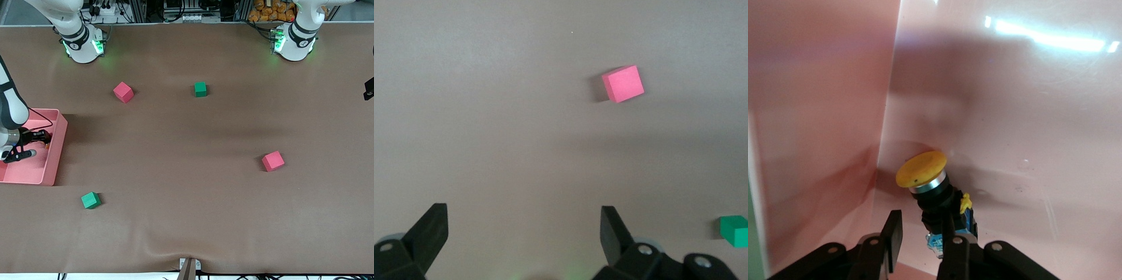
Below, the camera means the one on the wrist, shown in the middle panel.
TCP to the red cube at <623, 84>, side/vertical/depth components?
right 17.4 cm, up 10.6 cm, forward 36.7 cm

